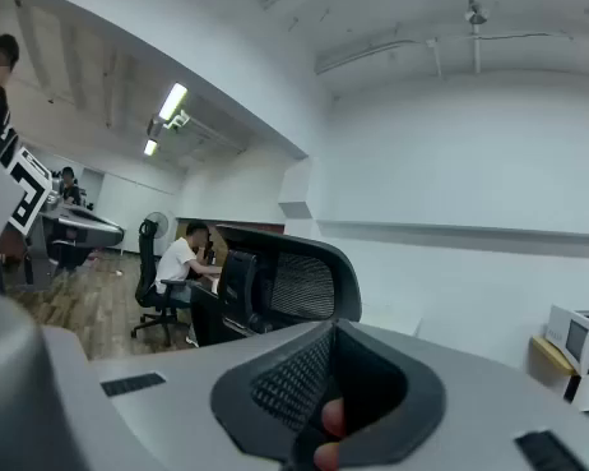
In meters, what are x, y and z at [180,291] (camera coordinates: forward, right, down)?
(1.847, -1.151, 0.551)

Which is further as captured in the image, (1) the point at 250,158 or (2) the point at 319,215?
(1) the point at 250,158

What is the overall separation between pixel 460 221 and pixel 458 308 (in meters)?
0.685

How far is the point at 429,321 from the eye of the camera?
4.028 ft

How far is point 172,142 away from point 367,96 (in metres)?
4.852

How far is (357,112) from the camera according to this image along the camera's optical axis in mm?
1899

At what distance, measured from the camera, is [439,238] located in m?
1.284

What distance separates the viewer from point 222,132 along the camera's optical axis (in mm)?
3666

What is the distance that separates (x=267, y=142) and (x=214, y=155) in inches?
89.28

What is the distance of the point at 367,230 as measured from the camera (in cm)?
174.2

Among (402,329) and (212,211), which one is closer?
(402,329)

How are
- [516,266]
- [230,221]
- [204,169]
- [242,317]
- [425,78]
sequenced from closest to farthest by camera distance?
1. [242,317]
2. [516,266]
3. [425,78]
4. [230,221]
5. [204,169]

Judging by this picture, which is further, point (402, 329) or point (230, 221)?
point (230, 221)

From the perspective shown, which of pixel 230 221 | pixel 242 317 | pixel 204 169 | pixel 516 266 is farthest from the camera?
pixel 204 169

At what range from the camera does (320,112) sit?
2.052 metres

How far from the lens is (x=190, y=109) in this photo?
3.161 metres

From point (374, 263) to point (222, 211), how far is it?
300.1 cm

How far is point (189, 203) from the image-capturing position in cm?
523.9

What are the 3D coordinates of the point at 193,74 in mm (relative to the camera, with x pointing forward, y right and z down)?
(1111, -788, -1114)

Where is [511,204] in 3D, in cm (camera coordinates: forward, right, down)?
(80.7, 150.1, -21.1)

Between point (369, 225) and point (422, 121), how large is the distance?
3.735ft

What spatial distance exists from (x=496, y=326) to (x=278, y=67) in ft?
9.680

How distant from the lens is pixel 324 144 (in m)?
2.122
